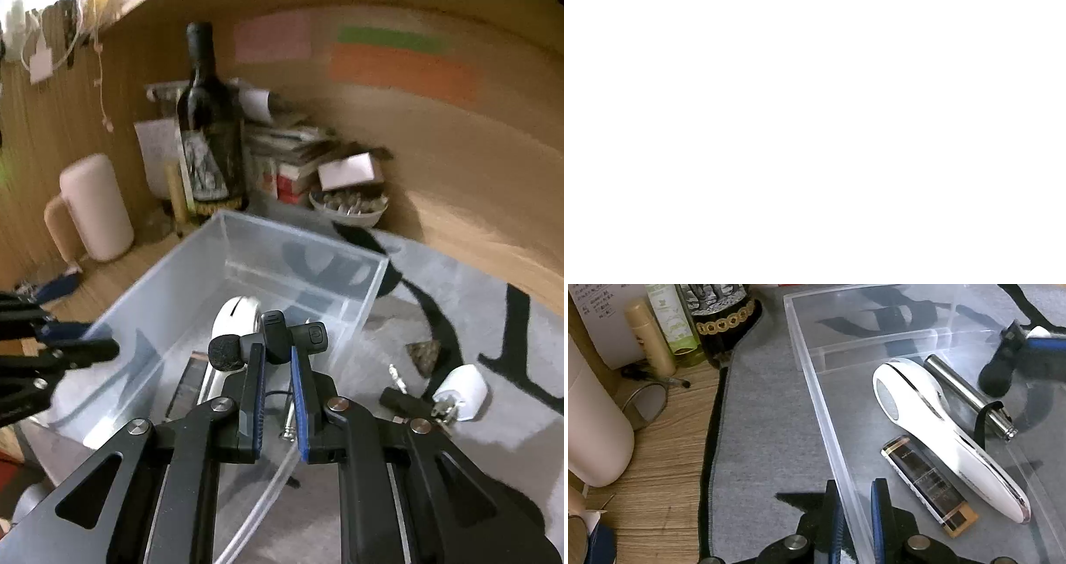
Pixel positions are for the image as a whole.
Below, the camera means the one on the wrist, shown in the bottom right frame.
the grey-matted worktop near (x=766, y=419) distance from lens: 8.8 in
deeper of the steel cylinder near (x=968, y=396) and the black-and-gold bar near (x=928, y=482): the steel cylinder
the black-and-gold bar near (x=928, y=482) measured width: 0.9 in
